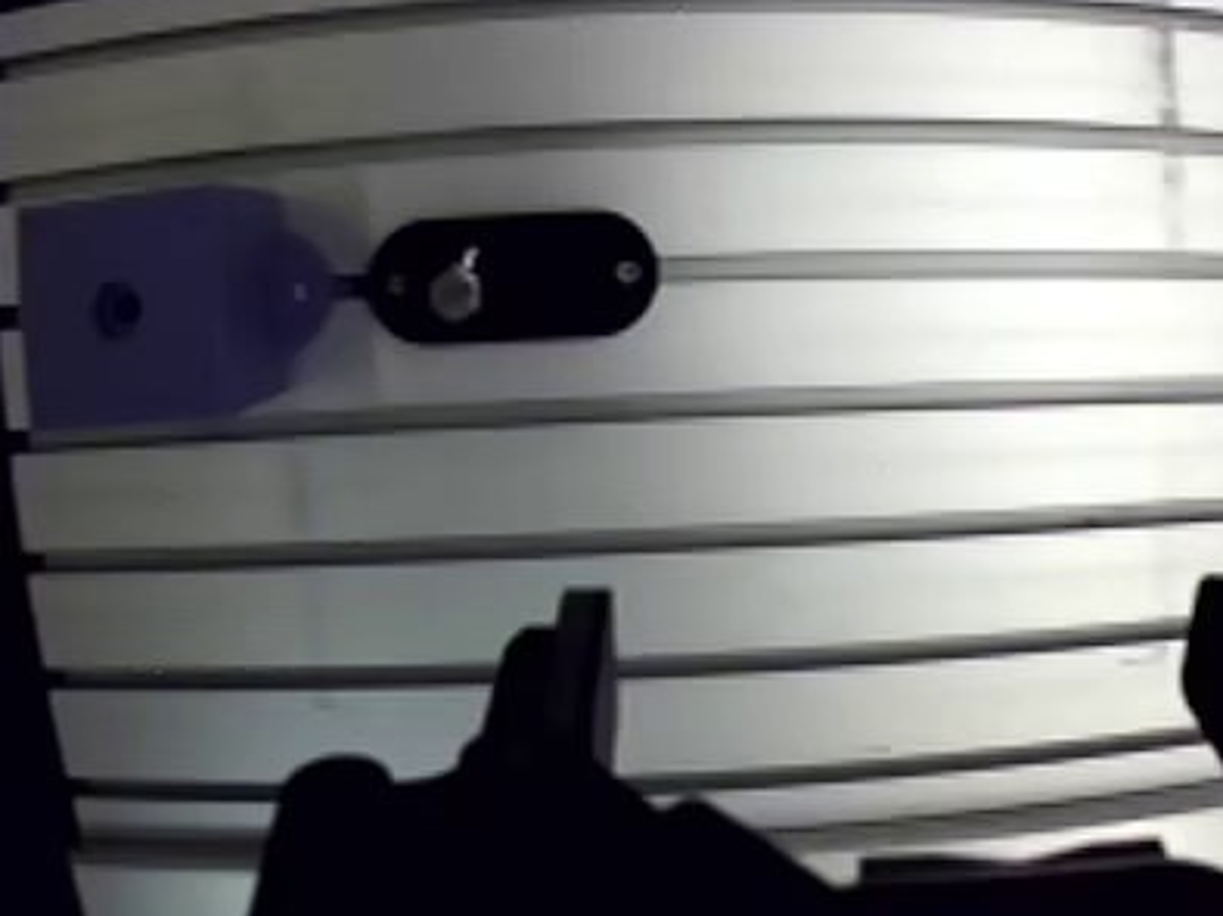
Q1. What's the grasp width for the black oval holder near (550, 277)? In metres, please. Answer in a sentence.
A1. The black oval holder near (550, 277) is approximately 0.045 m in width.

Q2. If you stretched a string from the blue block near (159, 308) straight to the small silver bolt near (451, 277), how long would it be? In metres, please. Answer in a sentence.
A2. In the real scene, the blue block near (159, 308) and the small silver bolt near (451, 277) are separated by 0.096 m, point to point.

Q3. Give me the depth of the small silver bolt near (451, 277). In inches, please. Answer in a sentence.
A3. In camera coordinates, the small silver bolt near (451, 277) has a depth of 14.7 in.

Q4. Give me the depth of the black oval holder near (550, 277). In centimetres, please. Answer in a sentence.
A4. The black oval holder near (550, 277) is at a depth of 41.5 cm.

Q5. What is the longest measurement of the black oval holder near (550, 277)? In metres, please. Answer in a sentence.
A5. The actual length of the black oval holder near (550, 277) is close to 0.116 m.

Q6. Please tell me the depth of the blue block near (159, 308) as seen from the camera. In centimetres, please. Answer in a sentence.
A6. From the viewpoint of this photo, the blue block near (159, 308) is 35.2 cm away.

